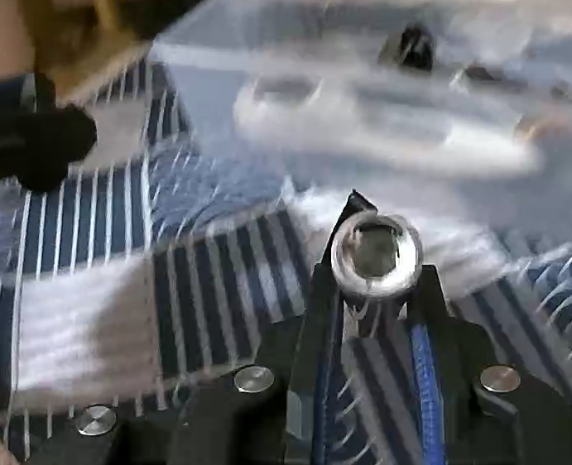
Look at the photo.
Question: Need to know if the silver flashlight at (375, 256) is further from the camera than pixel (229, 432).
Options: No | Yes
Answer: Yes

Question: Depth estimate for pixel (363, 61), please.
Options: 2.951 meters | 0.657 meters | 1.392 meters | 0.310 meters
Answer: 0.310 meters

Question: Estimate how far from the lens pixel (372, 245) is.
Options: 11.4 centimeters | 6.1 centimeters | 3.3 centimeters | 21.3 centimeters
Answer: 11.4 centimeters

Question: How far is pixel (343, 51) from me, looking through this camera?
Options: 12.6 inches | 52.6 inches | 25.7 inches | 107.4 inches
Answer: 12.6 inches

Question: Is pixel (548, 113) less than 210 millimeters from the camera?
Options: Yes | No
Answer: Yes

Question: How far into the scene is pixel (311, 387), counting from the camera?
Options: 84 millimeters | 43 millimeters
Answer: 84 millimeters

